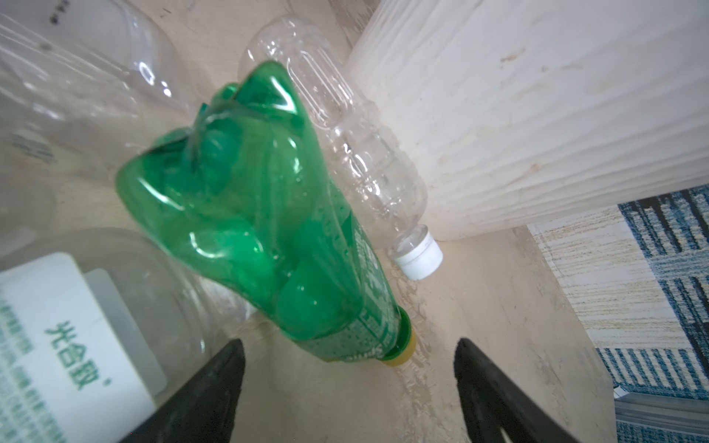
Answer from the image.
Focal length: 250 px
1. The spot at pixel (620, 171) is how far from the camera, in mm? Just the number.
126
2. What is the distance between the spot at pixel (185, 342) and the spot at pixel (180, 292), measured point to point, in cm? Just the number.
2.1
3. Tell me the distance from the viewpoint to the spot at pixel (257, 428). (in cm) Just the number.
11.8
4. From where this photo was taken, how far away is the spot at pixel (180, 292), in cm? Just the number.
11.6
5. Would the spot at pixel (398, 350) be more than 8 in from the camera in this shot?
No
